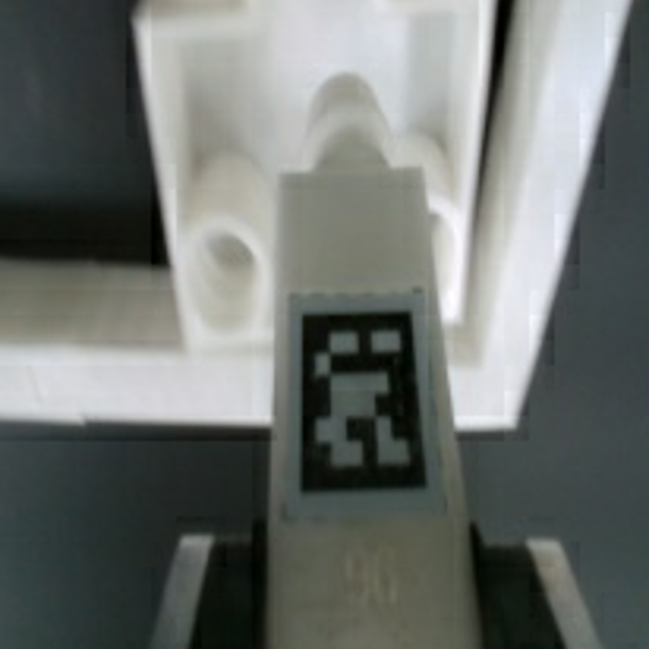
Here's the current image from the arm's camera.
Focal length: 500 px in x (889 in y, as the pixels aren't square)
| viewer distance to the point at x=105, y=231 (cm) | 19.7 |
| the point at x=162, y=474 range from camera (cm) | 24.2 |
| the point at x=83, y=149 camera range (cm) | 18.4 |
| depth reading for the point at x=234, y=313 (cm) | 18.8 |
